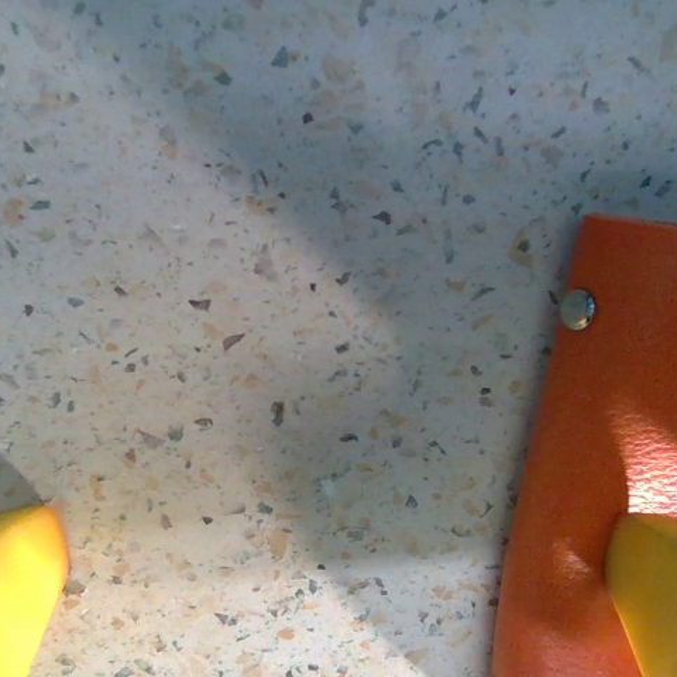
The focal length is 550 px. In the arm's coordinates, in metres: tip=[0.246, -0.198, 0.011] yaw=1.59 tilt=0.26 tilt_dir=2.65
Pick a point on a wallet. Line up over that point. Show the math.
Wallet: at (665, 425)
Going straight down, the gripper lands at: (330, 525)
Gap right in the picture ≈ 0.050 m
Gap up in the picture ≈ 0.022 m
Picture right, in the arm's axes = (cos(yaw), sin(yaw)) = (cos(1.59), sin(1.59)) = (-0.019, 1.000)
Picture up, in the arm's axes = (-sin(yaw), cos(yaw)) = (-1.000, -0.019)
Move = gap right · picture right + gap up · picture up = 0.050 · (-0.019, 1.000) + 0.022 · (-1.000, -0.019) = (-0.023, 0.050) m
Target = tip + move = (0.246, -0.198) + (-0.023, 0.050) = (0.223, -0.148) m
Distance to move = √((-0.023)² + 0.050²) = 0.055 m
Lined up to begin with (within 0.02 m)? 0.055 ≥ 0.02, so no
